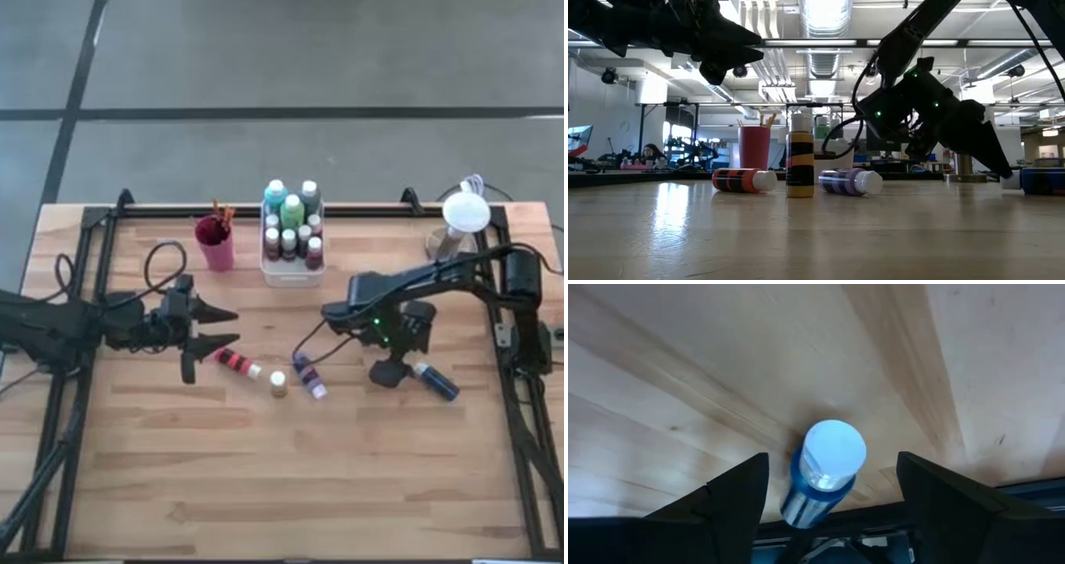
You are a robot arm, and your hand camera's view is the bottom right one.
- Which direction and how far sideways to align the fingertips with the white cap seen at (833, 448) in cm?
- Left by 0.3 cm
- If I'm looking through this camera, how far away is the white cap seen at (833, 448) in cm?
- 11.0 cm
